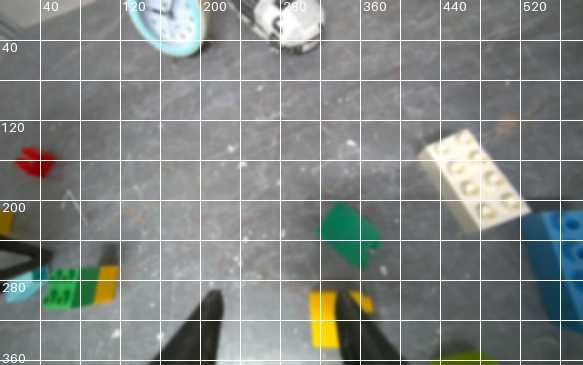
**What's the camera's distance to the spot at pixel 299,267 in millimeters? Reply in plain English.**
In camera coordinates, the spot at pixel 299,267 has a depth of 175 mm.

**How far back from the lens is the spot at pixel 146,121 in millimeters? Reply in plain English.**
The distance from the camera to the spot at pixel 146,121 is 271 mm.

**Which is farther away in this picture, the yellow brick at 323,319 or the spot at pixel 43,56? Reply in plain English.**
Between the yellow brick at 323,319 and the spot at pixel 43,56, the greater distance from the camera belongs to the spot at pixel 43,56.

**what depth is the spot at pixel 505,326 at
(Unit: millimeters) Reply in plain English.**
Along the camera's viewing axis, the spot at pixel 505,326 is 133 mm out.

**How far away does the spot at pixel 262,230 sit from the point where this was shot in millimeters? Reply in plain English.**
In camera coordinates, the spot at pixel 262,230 has a depth of 192 mm.

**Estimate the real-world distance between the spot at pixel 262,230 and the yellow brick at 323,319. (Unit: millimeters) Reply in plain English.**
As the crow flies, the spot at pixel 262,230 to the yellow brick at 323,319 is 82 mm.

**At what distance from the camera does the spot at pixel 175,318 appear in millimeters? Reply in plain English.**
The depth of the spot at pixel 175,318 is 190 mm.

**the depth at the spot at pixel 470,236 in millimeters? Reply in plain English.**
The camera sees the spot at pixel 470,236 at a depth of 152 mm.

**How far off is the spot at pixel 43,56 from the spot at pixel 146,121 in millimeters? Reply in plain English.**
Going straight from the spot at pixel 146,121 to the spot at pixel 43,56 covers 345 mm.

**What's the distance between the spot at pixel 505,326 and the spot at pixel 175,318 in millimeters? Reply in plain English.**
The actual distance between the spot at pixel 505,326 and the spot at pixel 175,318 is close to 253 mm.

